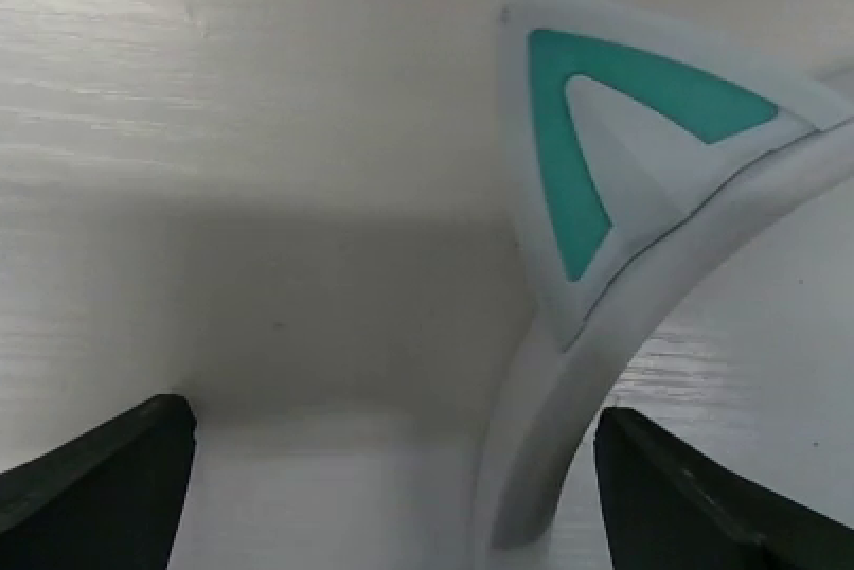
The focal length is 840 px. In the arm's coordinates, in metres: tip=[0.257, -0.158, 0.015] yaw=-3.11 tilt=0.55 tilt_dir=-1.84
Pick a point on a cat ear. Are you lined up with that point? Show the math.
Cat ear: pixel (630, 111)
Where the gripper would land: (383, 404)
Offset right in the picture ≈ 0.031 m
Offset up in the picture ≈ 0.056 m
Picture right, in the arm's axes = (cos(yaw), sin(yaw)) = (cos(-3.11), sin(-3.11)) = (-1.000, -0.032)
Picture up, in the arm's axes = (-sin(yaw), cos(yaw)) = (0.032, -1.000)
Move = offset right × picture right + offset up × picture up = 0.031 × (-1.000, -0.032) + 0.056 × (0.032, -1.000) = (-0.029, -0.057) m
Goal = tip + move = (0.257, -0.158) + (-0.029, -0.057) = (0.228, -0.215) m
Length of the move = √((-0.029)² + (-0.057)²) = 0.064 m
Lined up (within 0.02 m)? 0.064 ≥ 0.02, so no
